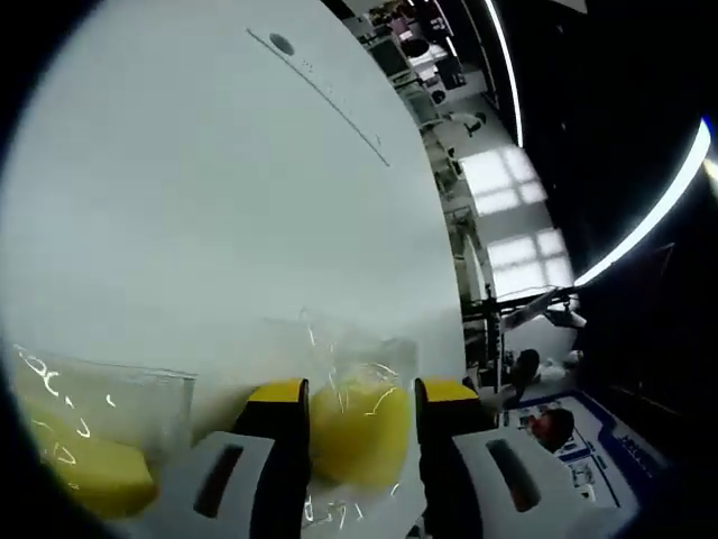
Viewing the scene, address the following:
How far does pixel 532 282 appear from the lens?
365.6 cm

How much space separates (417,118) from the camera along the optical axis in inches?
97.16

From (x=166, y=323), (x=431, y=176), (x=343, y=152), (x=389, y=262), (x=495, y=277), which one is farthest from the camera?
(x=495, y=277)

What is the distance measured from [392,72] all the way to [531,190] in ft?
13.144

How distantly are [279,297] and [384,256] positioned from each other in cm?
15.2

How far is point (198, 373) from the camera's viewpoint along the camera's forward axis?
0.075m

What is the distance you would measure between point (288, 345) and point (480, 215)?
505.6 cm

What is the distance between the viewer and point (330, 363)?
149 mm

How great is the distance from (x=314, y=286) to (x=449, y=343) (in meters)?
0.397

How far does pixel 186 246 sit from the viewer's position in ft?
0.274

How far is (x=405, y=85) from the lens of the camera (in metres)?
2.632

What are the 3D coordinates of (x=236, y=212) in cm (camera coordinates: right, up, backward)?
(-6.7, 3.0, -11.1)

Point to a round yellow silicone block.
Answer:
[359,432]

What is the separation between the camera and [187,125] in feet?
0.275

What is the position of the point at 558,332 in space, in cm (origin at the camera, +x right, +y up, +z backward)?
(353.9, -114.3, -311.6)

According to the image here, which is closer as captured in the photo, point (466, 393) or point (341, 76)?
point (466, 393)

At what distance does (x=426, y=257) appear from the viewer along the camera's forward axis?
42.1cm

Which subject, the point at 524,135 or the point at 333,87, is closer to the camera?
the point at 333,87
